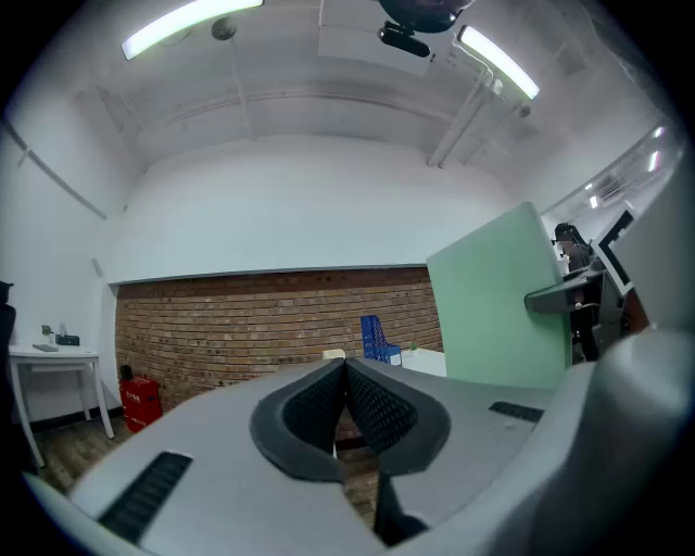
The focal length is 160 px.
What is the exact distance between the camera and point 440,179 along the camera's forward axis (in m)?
1.627

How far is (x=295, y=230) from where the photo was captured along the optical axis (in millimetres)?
1146

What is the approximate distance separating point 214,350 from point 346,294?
43.29 inches

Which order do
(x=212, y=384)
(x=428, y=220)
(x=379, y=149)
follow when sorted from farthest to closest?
(x=379, y=149)
(x=428, y=220)
(x=212, y=384)

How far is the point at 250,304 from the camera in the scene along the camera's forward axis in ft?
3.631

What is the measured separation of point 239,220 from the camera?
1087 mm

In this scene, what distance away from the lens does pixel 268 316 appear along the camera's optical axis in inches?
43.65

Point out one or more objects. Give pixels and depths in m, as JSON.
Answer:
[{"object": "file holder", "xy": [378, 337], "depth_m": 0.958}, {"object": "folder", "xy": [495, 314], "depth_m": 0.200}]

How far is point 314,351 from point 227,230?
3.624 feet

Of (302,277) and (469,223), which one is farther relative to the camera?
(469,223)

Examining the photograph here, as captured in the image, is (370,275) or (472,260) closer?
(472,260)

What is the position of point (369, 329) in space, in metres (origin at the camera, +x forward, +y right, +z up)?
(0.990, 0.149, -0.321)

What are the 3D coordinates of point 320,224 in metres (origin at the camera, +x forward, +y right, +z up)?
(1.193, -0.187, 0.408)

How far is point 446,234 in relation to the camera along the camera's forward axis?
140.5 centimetres

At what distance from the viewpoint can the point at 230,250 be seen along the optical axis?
40.58 inches

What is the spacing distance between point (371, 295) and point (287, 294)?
64.8 centimetres

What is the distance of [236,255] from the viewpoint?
103.1 centimetres

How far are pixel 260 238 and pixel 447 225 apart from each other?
1690 millimetres
